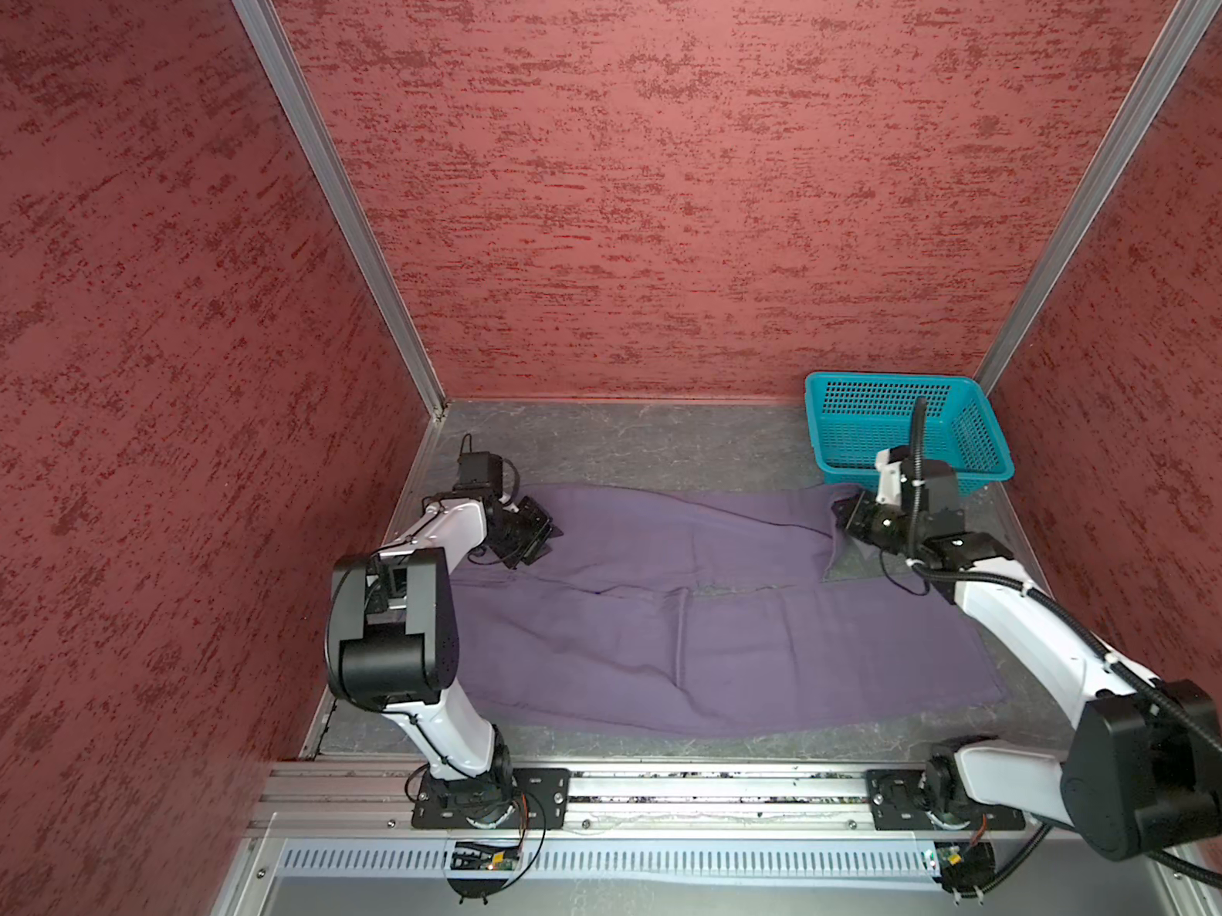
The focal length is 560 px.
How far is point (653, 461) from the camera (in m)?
1.139
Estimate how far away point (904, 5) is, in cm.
71.8
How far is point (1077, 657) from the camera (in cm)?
47.1
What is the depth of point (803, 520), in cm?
102.8
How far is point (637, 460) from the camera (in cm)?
113.7
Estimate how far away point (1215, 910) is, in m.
0.695
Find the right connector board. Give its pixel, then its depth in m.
(966, 869), 0.745 m
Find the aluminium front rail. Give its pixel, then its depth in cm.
(298, 799), 76.4 cm
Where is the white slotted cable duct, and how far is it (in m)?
(292, 859), 0.715 m
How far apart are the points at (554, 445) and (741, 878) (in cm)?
79.7
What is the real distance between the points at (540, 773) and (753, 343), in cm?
84.0
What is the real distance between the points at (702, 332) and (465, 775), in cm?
83.7
